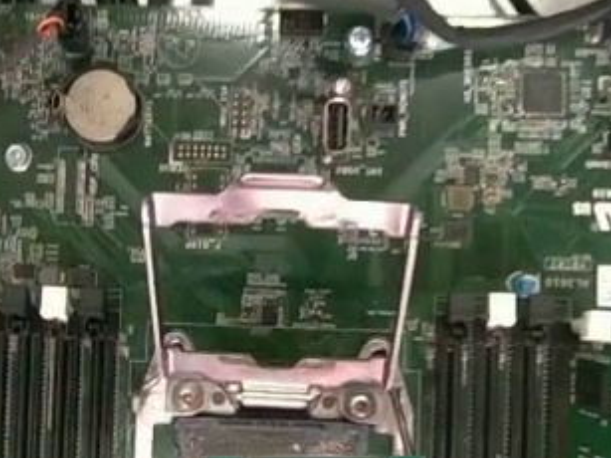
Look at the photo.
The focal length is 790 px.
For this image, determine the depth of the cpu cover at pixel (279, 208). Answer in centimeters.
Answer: 21.8
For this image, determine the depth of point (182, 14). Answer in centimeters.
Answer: 22.3
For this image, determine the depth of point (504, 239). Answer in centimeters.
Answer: 22.1
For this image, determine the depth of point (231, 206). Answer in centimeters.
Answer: 21.7
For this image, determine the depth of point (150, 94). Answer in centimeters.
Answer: 22.1
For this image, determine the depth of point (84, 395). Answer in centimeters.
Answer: 21.3
